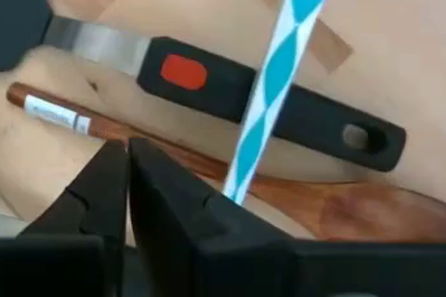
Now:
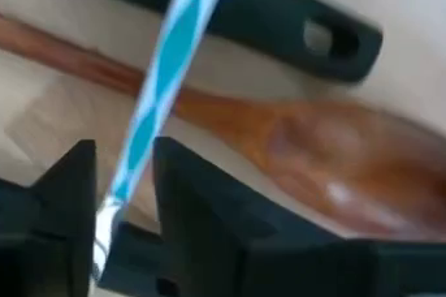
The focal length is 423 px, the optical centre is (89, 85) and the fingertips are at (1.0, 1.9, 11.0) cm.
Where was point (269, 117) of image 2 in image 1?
[322, 196]
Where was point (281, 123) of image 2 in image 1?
[331, 200]
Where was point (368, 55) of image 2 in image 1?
[396, 148]
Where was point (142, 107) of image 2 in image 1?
[226, 189]
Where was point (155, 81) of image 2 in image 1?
[235, 171]
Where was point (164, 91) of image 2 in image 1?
[242, 179]
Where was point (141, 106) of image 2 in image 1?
[225, 188]
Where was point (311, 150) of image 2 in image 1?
[355, 221]
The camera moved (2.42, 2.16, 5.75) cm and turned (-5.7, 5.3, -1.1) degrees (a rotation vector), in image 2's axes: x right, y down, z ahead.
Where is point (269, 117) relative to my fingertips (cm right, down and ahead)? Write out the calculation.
Match in image 1: (322, 196)
Lens distortion: small
With the camera's turn undone = (322, 196) rotated by (5.7, -5.3, 1.1) degrees = (268, 152)
Disparity in y = 152 − 117 = 35 px
Pixels from centre = 152 − 85 = 67 px
Depth = (focal length × move down − pixels from centre × move ahead) ÷ disparity = (423 × 2.16 − 67 × 5.75) ÷ 35 = (913.68 − 385.25) ÷ 35 = 528.43 ÷ 35 = 15.1 cm
Right of the camera = (x − centre x) × depth ÷ focal length = (269 − 89) × 15.1 ÷ 423 = 6.4 cm
Down from the camera = (y − centre y) × depth ÷ focal length = (117 − 85) × 15.1 ÷ 423 = 1.1 cm
Offset = (right, down, depth) − fingertips = (6.4, 1.1, 15.1) − (1.0, 1.9, 11.0) = (5.4, -0.8, 4.1) cm
Would the fingertips close on that exact spot? no
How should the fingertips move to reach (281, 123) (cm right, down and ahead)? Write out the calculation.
Match in image 1: (331, 200)
Lens distortion: small
With the camera's turn undone = (331, 200) rotated by (5.7, -5.3, 1.1) degrees = (275, 156)
Disparity in y = 156 − 123 = 33 px
Pixels from centre = 156 − 85 = 71 px
Depth = (focal length × move down − pixels from centre × move ahead) ÷ disparity = (423 × 2.16 − 71 × 5.75) ÷ 33 = (913.68 − 408.25) ÷ 33 = 505.43 ÷ 33 = 15.3 cm
Right of the camera = (x − centre x) × depth ÷ focal length = (281 − 89) × 15.3 ÷ 423 = 6.9 cm
Down from the camera = (y − centre y) × depth ÷ focal length = (123 − 85) × 15.3 ÷ 423 = 1.4 cm
Offset = (right, down, depth) − fingertips = (6.9, 1.4, 15.3) − (1.0, 1.9, 11.0) = (5.9, -0.5, 4.3) cm
Would the fingertips close on that exact spot? no
